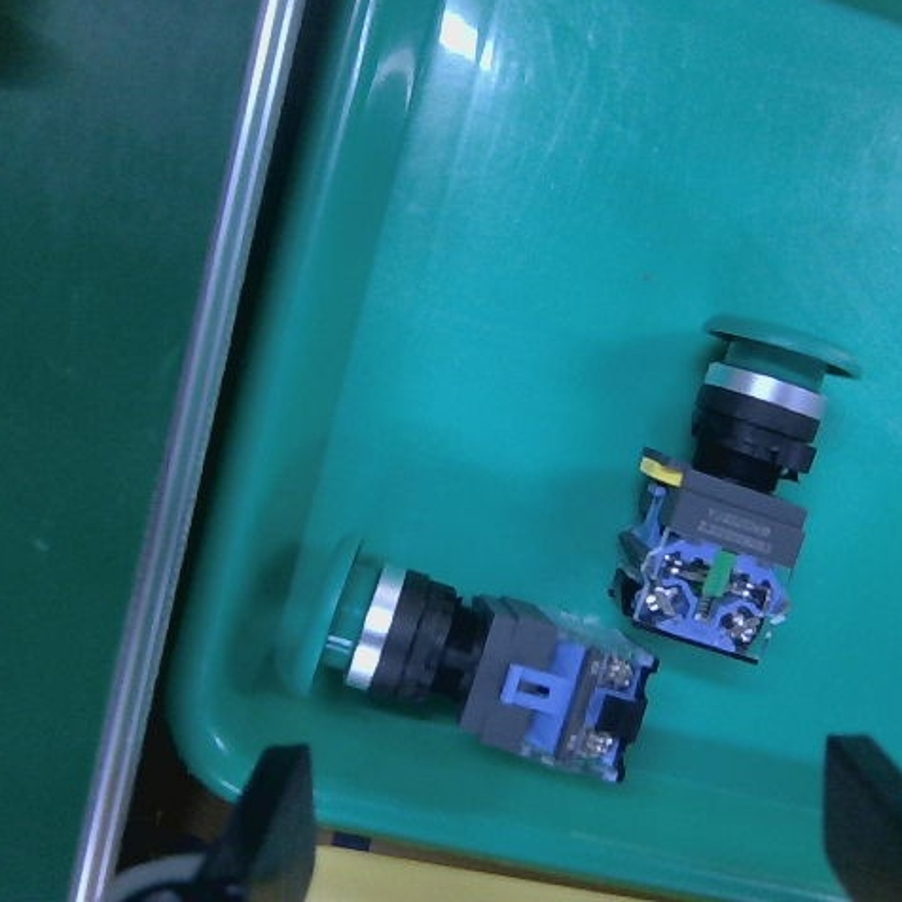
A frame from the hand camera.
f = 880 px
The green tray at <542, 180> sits 14 cm from the gripper's fingertips.
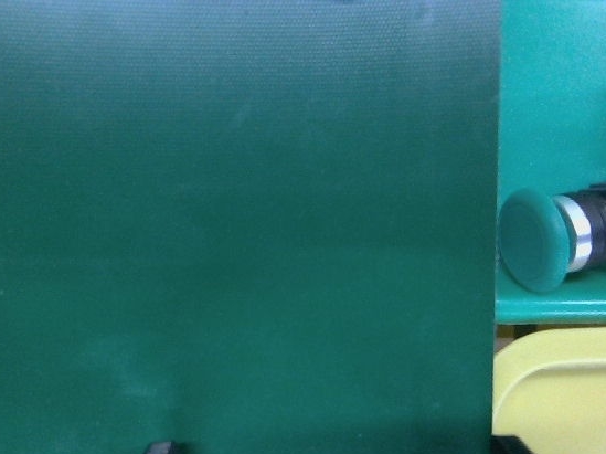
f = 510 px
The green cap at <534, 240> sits 10 cm from the gripper's fingertips.
